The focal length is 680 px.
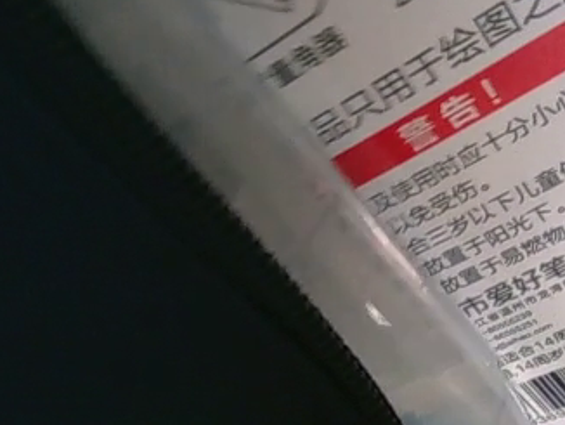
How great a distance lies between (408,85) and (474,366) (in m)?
0.048

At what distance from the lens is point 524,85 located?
8.0cm

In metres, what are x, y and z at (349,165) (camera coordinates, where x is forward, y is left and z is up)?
(0.088, -0.009, 0.006)

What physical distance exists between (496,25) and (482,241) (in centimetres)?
3.1

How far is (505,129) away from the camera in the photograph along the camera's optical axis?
84 mm

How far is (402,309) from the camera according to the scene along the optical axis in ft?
0.322

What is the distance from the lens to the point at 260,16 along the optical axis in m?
0.078

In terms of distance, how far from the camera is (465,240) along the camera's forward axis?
9.3 centimetres

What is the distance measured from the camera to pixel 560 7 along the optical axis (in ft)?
0.247

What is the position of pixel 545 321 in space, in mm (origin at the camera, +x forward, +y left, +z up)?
(101, -41, -17)

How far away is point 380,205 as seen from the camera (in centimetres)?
9.1

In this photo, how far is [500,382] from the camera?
0.351ft

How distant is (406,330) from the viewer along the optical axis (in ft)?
0.325

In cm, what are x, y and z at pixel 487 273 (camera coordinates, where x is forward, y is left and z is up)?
(9.6, -3.0, -0.9)
